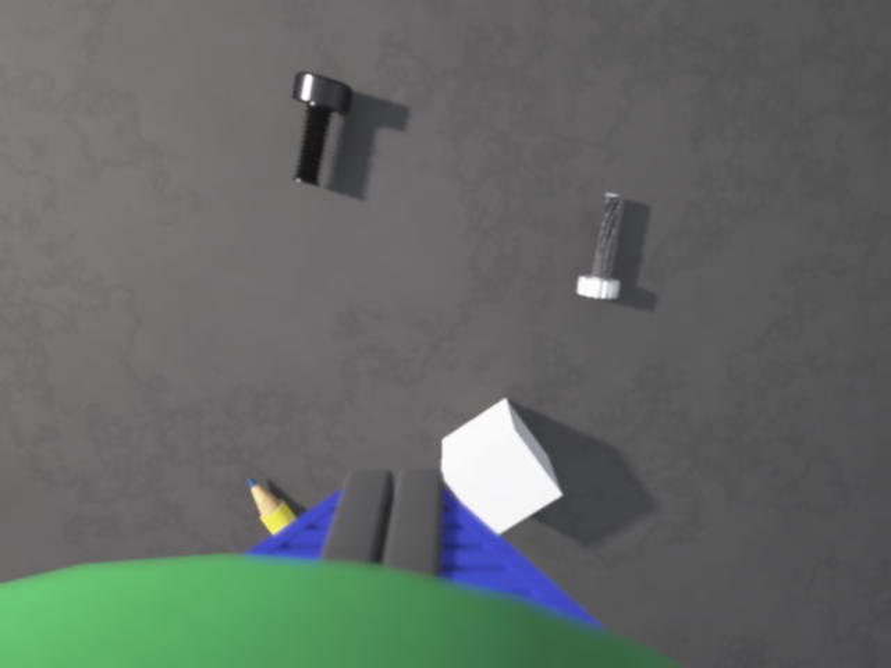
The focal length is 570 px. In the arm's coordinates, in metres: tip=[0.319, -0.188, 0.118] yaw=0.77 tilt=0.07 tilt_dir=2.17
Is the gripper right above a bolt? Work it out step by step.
Bolt: pixel (603, 255)
Going straight down, the gripper lands at: (428, 319)
Offset right in the picture ≈ 0.063 m
Offset up in the picture ≈ 0.024 m
Picture right, in the arm's axes = (cos(yaw), sin(yaw)) = (cos(0.77), sin(0.77)) = (0.718, 0.696)
Picture up, in the arm's axes = (-sin(yaw), cos(yaw)) = (-0.696, 0.718)
Move = offset right × picture right + offset up × picture up = 0.063 × (0.718, 0.696) + 0.024 × (-0.696, 0.718) = (0.029, 0.061) m
New position = tip + move = (0.319, -0.188) + (0.029, 0.061) = (0.348, -0.127) m
Length of the move = √(0.029² + 0.061²) = 0.068 m
Lined up (within 0.02 m)? 0.068 ≥ 0.02, so no
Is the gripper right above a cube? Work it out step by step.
Cube: pixel (499, 468)
Going straight down, the gripper lands at: (428, 319)
Offset right in the picture ≈ 0.025 m
Offset up in the picture ≈ -0.046 m
Picture right, in the arm's axes = (cos(yaw), sin(yaw)) = (cos(0.77), sin(0.77)) = (0.718, 0.696)
Picture up, in the arm's axes = (-sin(yaw), cos(yaw)) = (-0.696, 0.718)
Move = offset right × picture right + offset up × picture up = 0.025 × (0.718, 0.696) + (-0.046) × (-0.696, 0.718) = (0.050, -0.016) m
New position = tip + move = (0.319, -0.188) + (0.050, -0.016) = (0.369, -0.204) m
Length of the move = √(0.050² + (-0.016)²) = 0.052 m
Lined up (within 0.02 m)? 0.052 ≥ 0.02, so no
